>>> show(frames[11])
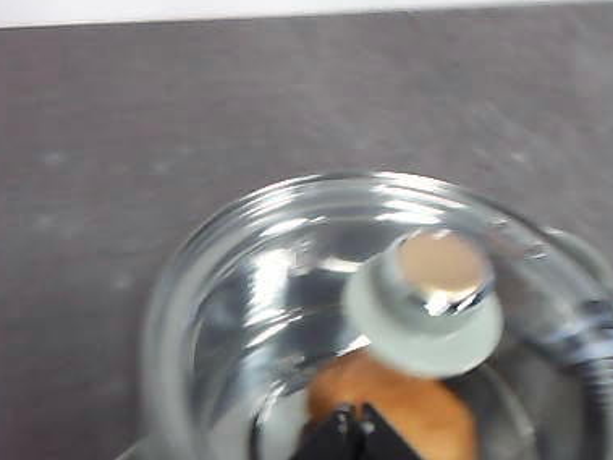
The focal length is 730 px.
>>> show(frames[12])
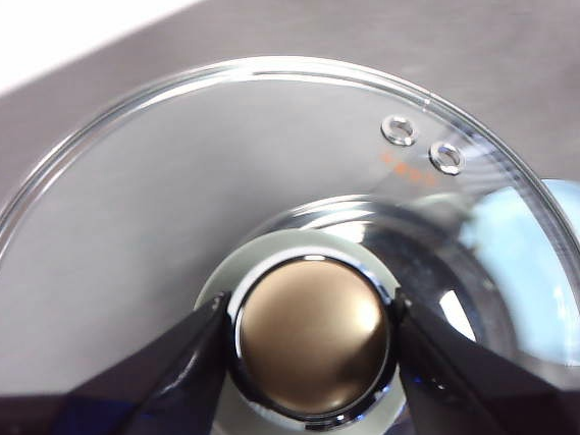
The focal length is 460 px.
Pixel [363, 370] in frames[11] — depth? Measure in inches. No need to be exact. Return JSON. {"answer_in": 15}
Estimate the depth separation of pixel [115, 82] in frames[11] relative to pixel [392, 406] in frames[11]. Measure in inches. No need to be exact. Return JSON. {"answer_in": 13}
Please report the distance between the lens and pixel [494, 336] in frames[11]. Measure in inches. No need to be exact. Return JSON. {"answer_in": 12}
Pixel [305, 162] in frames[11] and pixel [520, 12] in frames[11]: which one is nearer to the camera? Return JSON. {"answer": "pixel [305, 162] in frames[11]"}
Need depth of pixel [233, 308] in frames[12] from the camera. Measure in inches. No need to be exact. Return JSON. {"answer_in": 5}
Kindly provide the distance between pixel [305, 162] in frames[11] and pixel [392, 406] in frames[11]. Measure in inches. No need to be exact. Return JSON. {"answer_in": 13}
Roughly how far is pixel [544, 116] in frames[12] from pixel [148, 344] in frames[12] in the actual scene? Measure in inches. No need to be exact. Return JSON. {"answer_in": 24}
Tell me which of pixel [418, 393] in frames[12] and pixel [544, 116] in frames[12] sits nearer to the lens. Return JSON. {"answer": "pixel [418, 393] in frames[12]"}
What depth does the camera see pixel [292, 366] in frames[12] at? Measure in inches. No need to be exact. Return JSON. {"answer_in": 4}
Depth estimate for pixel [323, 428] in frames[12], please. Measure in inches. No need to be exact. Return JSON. {"answer_in": 4}
